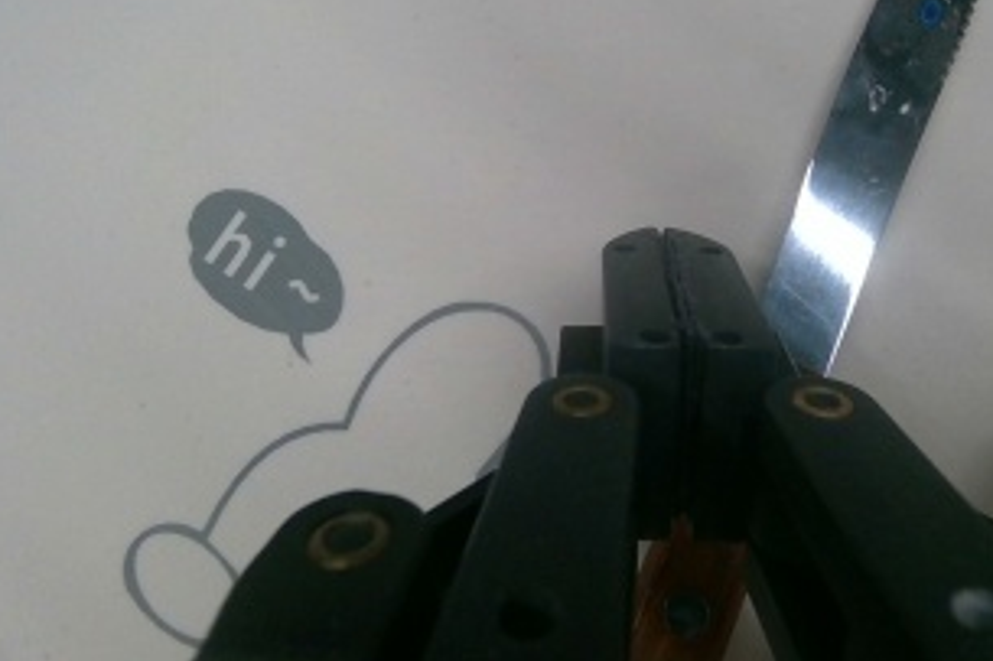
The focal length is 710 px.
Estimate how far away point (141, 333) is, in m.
0.117
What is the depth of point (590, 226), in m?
0.116
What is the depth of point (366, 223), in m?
0.118
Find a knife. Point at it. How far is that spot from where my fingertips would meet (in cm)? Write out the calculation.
Where the fingertips would meet: at (660, 314), depth: about 11.2 cm
Knife: at (913, 30), depth: about 11.8 cm
Forward = object depth - fingertip depth = 11.8 - 11.2 = 0.6 cm
Right of the fingertips: about 4.3 cm
Down from the fingertips: about -4.7 cm
Distance = sqrt(forward^2 + right^2 + down^2) = sqrt(0.6^2 + 4.3^2 + (-4.7)^2) = 6.4 cm
